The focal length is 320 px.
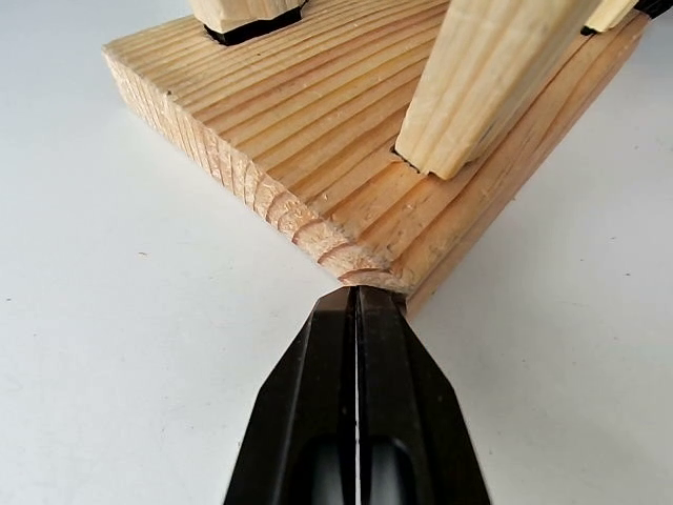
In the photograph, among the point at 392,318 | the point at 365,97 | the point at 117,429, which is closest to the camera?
the point at 392,318

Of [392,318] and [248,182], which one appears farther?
[248,182]

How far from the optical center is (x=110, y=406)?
100 millimetres

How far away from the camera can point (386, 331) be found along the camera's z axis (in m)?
0.070

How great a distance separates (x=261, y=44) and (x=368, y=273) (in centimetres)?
13.1

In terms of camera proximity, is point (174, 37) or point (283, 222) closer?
point (283, 222)

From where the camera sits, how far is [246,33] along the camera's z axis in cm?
15.3

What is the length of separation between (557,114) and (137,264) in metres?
0.180

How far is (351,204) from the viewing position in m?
0.100

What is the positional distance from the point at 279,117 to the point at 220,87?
0.101 feet

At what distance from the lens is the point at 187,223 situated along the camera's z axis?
0.445ft

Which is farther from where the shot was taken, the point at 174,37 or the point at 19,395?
the point at 174,37

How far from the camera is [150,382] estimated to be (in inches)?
4.09

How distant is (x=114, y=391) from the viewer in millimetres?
102

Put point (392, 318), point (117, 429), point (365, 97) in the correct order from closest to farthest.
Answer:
point (392, 318)
point (117, 429)
point (365, 97)

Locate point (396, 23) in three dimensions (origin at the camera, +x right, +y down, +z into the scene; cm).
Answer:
(2.6, -13.2, 16.9)

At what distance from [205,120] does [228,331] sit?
7.7 cm

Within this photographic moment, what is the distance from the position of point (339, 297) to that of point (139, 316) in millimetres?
79

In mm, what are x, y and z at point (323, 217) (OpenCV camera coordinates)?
(-8, -18, 99)

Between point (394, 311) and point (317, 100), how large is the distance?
9.6 centimetres

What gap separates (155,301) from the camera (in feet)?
0.385

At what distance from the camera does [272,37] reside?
15.7cm

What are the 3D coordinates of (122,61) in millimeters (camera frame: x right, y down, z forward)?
(-98, -92, 138)
